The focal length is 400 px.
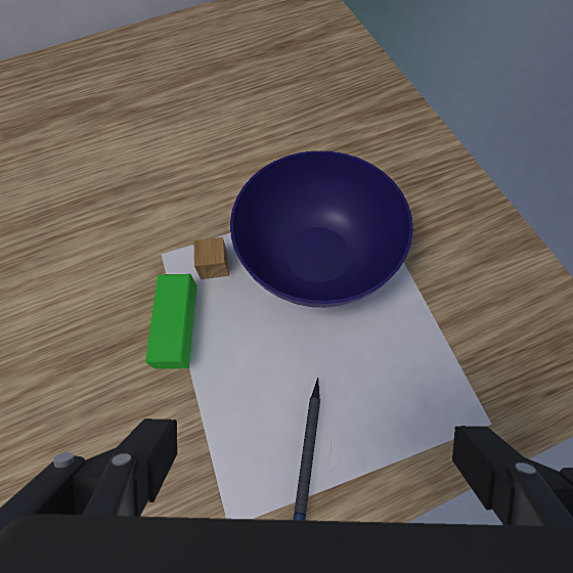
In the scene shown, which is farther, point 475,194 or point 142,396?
point 475,194

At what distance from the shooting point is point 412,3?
174.6 centimetres

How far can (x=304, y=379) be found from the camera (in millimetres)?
391

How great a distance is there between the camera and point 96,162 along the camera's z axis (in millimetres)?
518

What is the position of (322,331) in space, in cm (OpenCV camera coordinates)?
(3.7, 4.6, 41.1)

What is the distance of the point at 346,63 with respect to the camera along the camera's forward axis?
58.4 cm

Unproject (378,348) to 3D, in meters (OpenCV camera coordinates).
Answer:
(0.092, 0.062, 0.402)

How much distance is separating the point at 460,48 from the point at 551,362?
5.443ft

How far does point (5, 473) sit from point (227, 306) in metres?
0.251

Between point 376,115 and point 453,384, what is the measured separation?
362 millimetres

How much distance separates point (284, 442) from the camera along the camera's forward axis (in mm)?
367

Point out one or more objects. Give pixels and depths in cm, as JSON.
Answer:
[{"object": "pen", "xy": [307, 454], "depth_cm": 35.3}, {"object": "bowl", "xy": [321, 228], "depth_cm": 45.9}, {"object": "block", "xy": [172, 322], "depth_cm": 38.8}]

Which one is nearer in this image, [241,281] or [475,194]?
[241,281]

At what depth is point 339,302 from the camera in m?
0.349

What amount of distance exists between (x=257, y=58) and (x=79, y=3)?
27.5cm

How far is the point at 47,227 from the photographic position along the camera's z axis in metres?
0.476

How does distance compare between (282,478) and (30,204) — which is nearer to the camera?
(282,478)

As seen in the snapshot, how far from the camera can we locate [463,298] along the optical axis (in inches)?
16.64
